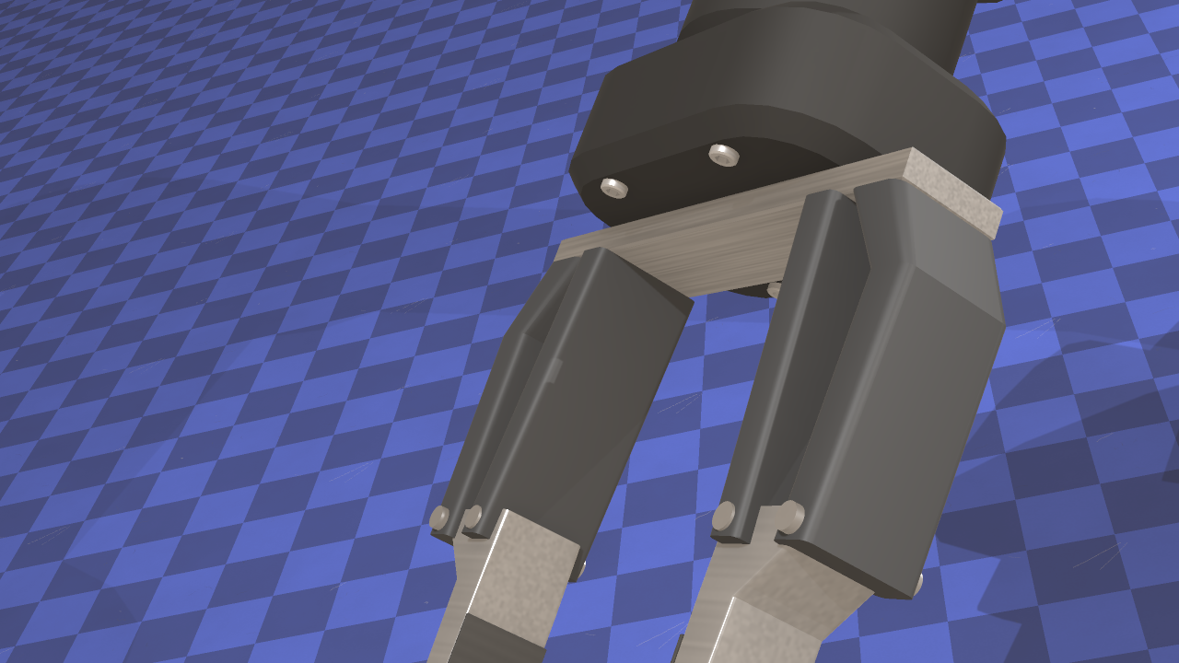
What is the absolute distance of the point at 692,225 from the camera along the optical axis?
12.25 inches

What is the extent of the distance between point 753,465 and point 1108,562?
17.76 inches

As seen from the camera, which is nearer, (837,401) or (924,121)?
(837,401)

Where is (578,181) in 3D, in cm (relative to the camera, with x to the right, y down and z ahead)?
(-0.2, -2.8, 32.7)

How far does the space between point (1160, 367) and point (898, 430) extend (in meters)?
0.557

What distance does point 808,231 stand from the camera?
275mm

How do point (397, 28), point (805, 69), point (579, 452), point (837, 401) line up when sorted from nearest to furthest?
1. point (837, 401)
2. point (805, 69)
3. point (579, 452)
4. point (397, 28)

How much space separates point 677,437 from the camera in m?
0.834

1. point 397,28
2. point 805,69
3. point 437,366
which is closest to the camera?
point 805,69

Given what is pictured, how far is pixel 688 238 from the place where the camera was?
0.314 m

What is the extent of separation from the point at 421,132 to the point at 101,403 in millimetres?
350

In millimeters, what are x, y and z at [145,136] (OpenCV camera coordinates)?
(-374, -164, 1485)

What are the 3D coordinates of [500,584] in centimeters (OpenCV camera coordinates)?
(-1.6, 4.6, 31.9)

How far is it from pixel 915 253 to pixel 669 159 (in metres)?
0.061

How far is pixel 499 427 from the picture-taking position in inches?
13.44

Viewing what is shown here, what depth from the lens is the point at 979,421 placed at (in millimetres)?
772

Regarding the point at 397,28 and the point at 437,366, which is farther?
the point at 397,28

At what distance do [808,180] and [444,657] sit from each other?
0.351 feet

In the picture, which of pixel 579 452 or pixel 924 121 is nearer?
pixel 924 121

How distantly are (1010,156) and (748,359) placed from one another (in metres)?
0.219

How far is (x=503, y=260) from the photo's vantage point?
41.83 inches

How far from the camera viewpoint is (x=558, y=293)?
34.5 centimetres

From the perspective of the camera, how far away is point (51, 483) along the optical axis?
3.231ft
